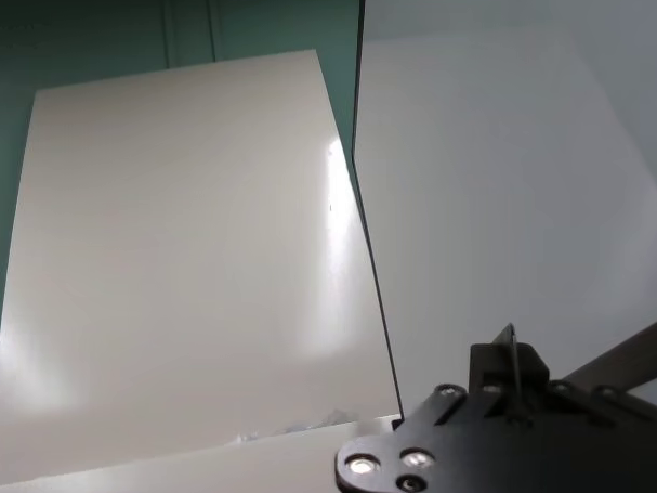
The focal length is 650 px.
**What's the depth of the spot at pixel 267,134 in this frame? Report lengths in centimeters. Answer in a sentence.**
It's roughly 170.5cm from the lens.

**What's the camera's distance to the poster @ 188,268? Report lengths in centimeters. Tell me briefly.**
148.9cm or so.

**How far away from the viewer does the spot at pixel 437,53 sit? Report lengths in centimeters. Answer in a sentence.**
It's roughly 42.8cm from the lens.

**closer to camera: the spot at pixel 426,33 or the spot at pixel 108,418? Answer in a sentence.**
The closer one is the spot at pixel 426,33.

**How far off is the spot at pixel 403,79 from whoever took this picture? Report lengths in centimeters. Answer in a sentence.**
The depth is 54.8cm.

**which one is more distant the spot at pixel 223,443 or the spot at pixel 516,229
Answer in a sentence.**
It's the spot at pixel 223,443.

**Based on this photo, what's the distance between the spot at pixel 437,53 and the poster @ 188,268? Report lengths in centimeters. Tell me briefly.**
Around 114.3cm.

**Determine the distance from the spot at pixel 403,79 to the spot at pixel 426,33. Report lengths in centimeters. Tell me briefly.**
Straight line: 10.0cm.

